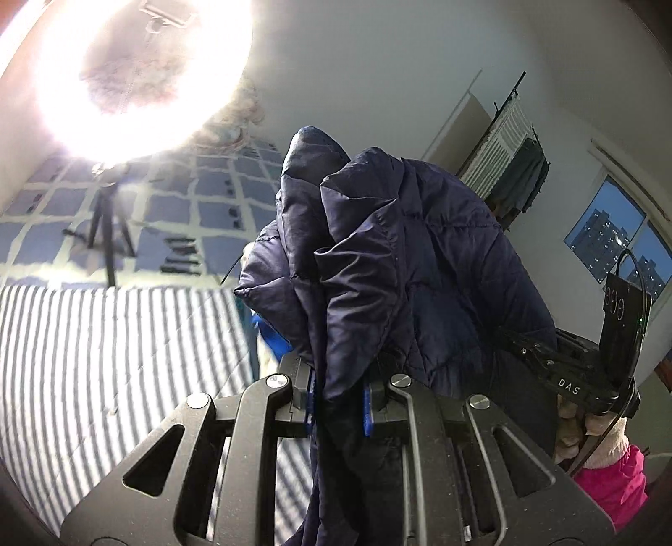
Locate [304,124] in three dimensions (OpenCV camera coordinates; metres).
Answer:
(-0.186, -0.811, 1.327)

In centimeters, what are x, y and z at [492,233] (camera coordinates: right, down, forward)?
(14.5, -3.1, 21.2)

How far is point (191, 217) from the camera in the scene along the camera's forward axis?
0.531 meters

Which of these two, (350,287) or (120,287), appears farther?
(120,287)

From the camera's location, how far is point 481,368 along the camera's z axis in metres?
0.160

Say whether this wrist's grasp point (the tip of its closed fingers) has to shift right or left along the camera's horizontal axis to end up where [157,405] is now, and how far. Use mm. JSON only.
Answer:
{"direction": "left", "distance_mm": 224}

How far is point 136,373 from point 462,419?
14.30 inches

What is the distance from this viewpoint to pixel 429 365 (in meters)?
0.134

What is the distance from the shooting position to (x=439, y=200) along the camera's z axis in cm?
19.8

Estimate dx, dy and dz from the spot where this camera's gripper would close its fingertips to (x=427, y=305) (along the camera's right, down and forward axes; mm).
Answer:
(59, -9, 32)

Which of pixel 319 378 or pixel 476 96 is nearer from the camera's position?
pixel 319 378

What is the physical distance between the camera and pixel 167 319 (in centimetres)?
32.8

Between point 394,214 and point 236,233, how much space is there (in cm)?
52.3

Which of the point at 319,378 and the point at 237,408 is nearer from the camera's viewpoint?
the point at 237,408

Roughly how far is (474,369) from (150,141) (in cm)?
92.9

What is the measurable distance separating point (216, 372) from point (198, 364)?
0.028m

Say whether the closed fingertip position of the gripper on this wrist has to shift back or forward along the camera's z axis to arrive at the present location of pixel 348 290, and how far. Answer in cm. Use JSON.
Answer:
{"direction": "back", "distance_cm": 3.1}

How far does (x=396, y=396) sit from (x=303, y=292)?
0.173ft

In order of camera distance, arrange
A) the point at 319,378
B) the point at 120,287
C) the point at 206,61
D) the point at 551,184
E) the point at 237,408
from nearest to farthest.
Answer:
the point at 237,408, the point at 319,378, the point at 120,287, the point at 206,61, the point at 551,184

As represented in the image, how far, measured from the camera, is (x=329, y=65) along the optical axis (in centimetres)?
110.0

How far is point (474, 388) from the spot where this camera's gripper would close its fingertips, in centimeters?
10.4

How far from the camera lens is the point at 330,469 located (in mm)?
86

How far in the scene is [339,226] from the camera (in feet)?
0.391

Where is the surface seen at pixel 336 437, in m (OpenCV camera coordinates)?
(0.000, 0.068, 0.087)

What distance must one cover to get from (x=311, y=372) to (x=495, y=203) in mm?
2426

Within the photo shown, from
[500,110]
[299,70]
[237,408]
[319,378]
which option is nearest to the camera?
[237,408]

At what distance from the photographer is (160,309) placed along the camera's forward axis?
1.088ft
